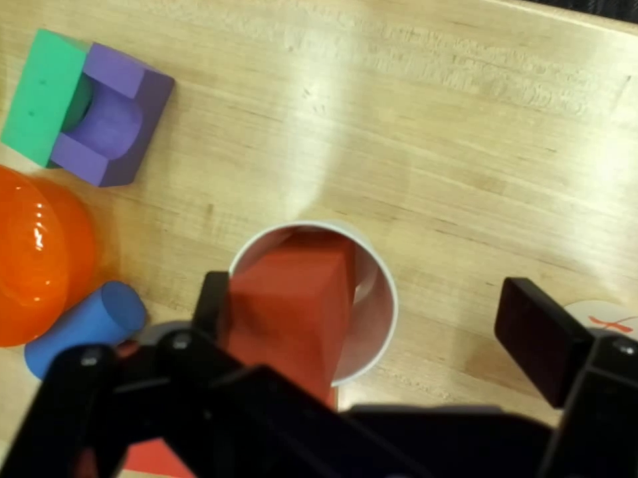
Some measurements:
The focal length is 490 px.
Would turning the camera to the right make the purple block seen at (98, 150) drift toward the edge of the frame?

yes

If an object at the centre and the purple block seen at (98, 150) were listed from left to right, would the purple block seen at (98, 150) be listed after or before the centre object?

before

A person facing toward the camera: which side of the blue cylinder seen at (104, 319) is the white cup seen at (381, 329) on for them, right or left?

left

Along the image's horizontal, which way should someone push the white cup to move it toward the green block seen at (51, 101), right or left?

left

